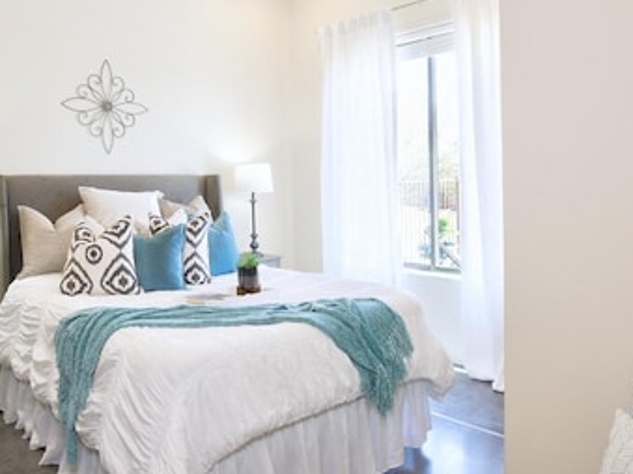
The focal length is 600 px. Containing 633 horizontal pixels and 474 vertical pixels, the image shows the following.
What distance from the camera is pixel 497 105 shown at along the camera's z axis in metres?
3.97

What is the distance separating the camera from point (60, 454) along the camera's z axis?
2782mm

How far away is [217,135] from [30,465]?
2.86 metres

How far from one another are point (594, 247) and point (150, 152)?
323cm

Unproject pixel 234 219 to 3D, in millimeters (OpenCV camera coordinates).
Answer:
(-715, -157, 5031)

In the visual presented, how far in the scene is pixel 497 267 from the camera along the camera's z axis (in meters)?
4.04

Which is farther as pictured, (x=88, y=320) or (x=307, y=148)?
(x=307, y=148)

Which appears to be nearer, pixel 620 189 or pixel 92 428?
pixel 620 189

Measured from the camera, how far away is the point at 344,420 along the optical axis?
8.55 ft

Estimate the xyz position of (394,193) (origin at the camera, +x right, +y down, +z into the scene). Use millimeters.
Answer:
(570, -343, 4616)

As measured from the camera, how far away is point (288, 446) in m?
2.39

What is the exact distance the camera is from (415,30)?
4.43 m

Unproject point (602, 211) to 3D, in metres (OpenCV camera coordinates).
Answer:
(0.84, -0.08, 1.92)

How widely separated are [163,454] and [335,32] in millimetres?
3795

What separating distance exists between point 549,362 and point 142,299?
6.00ft

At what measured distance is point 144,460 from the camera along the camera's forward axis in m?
2.04

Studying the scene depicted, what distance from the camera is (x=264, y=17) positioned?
16.8ft

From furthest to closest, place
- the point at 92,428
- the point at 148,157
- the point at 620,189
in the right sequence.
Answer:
the point at 148,157 → the point at 92,428 → the point at 620,189

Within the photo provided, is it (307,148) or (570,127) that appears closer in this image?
(570,127)

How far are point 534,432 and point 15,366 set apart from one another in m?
2.36

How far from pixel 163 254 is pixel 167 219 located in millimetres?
646

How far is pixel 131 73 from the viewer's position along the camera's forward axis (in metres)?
4.16

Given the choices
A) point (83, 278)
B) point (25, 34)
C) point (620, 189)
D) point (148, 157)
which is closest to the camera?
point (620, 189)
